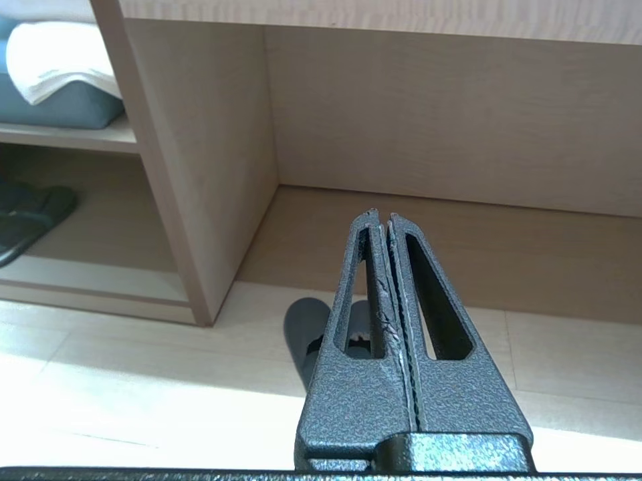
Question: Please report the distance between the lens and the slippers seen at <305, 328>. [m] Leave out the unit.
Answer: 0.856

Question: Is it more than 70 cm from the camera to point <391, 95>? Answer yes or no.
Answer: yes

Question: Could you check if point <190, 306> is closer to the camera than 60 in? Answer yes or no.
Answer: yes

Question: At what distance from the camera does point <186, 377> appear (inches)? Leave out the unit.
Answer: 33.0

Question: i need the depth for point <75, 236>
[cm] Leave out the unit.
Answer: 104.8

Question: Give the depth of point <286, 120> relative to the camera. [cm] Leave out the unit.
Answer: 115.2

